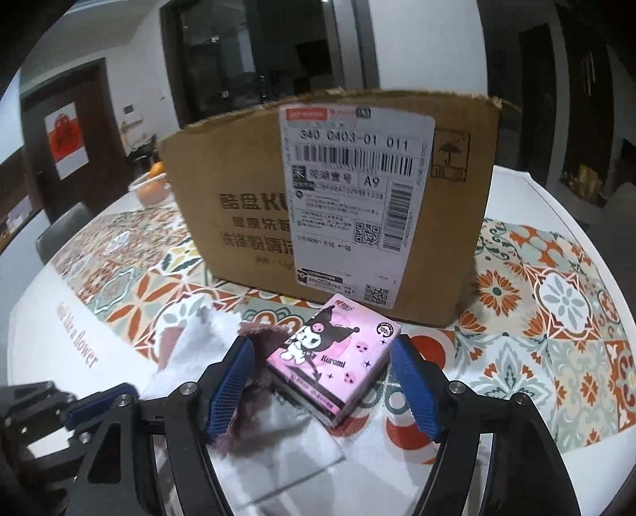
Could you tell me how far apart the flat white cloth located at (294,445) and point (131,354) really are in inches? Number only. Answer: 7.0
Determine whether the pink Kuromi tissue pack located at (332,361) is located at a distance greater than 8 inches from the camera. Answer: no
How far back from the lens is point (470,251) in inches? Number only. Answer: 4.5
The flat white cloth located at (294,445) or point (131,354): which one is farther away from the camera? Answer: point (131,354)
Okay, point (196,269) versus point (438,101): which one's closer to the camera? Answer: point (438,101)
depth of point (265,438)
Report lengths in inches. Number only. Answer: 4.5
Point (217,235) and point (479,221): which one is nearer to the camera? Answer: point (479,221)
